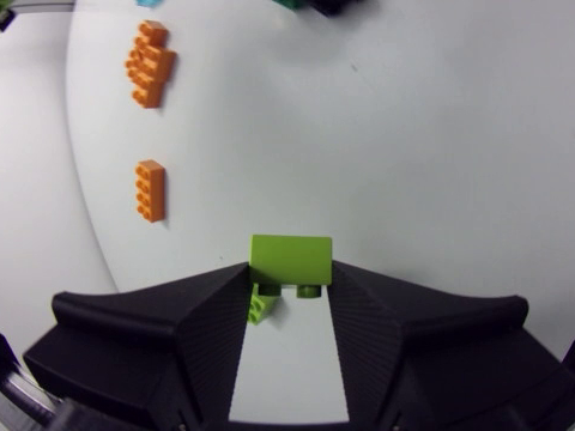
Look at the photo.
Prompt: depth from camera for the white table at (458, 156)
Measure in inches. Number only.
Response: 4.4

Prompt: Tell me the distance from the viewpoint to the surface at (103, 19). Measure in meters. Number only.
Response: 0.313

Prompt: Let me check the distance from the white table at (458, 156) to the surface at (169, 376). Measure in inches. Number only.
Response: 5.4

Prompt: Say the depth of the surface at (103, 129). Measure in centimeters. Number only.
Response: 37.0

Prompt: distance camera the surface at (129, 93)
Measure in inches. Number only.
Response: 11.1

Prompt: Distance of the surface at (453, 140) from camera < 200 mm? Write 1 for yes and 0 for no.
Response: 1

